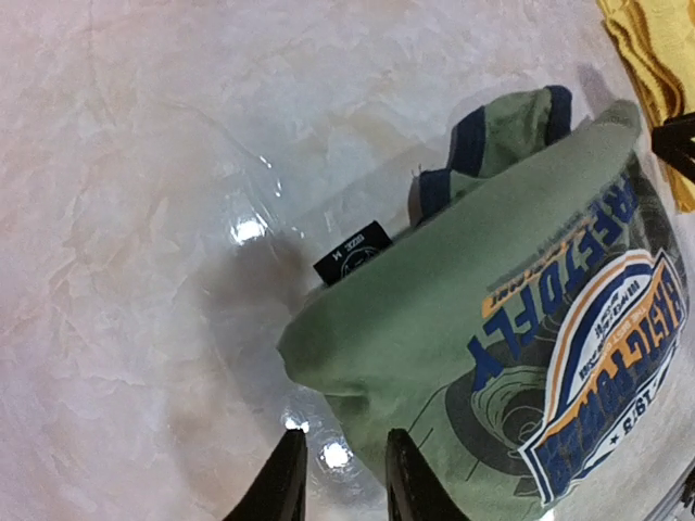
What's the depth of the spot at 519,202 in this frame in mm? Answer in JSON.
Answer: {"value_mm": 145}
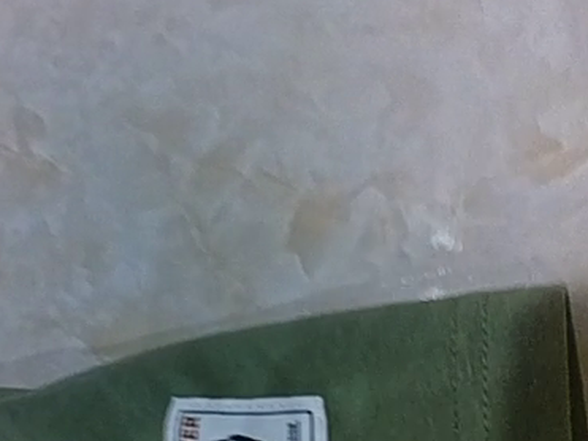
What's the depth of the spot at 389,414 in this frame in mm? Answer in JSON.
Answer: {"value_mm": 107}
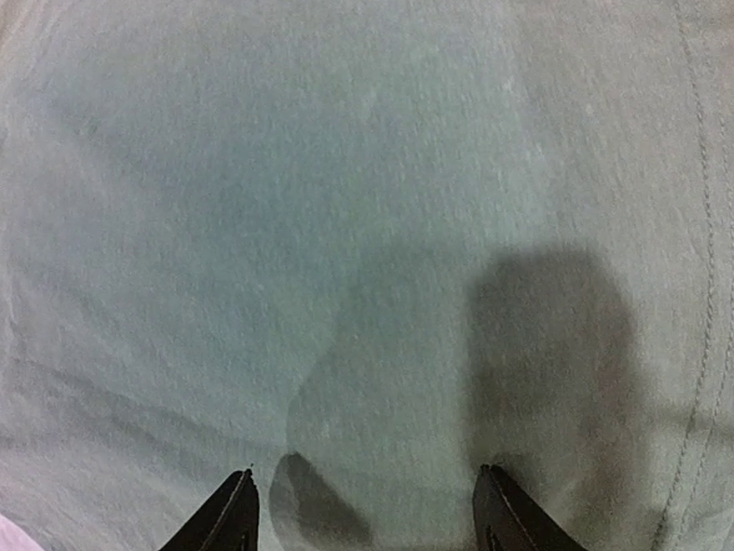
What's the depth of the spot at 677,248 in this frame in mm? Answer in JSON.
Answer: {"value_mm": 85}
